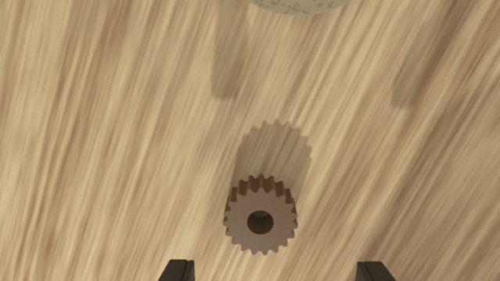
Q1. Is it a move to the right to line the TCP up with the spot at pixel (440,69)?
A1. yes

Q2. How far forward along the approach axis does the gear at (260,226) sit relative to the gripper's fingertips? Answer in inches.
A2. 1.3

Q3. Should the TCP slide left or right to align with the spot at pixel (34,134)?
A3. left

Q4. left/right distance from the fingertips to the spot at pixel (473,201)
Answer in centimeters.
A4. 11.1 to the right

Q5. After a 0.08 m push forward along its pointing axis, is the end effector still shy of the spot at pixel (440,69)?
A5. no

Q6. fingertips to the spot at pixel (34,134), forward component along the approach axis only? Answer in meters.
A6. 0.049

